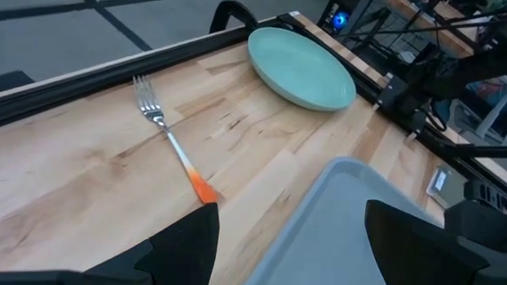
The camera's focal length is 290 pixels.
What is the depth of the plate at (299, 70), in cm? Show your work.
Actual size ≈ 24.6 cm
Edges: (249, 38), (351, 102)
Size in the image = √((351 - 249)² + (102 - 38)²) = 120 px
Depth = focal length · actual size / size in the image = 290 · 24.6 / 120 = 59.5 cm
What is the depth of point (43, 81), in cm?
34.8
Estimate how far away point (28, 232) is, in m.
0.260
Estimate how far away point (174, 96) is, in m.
0.437
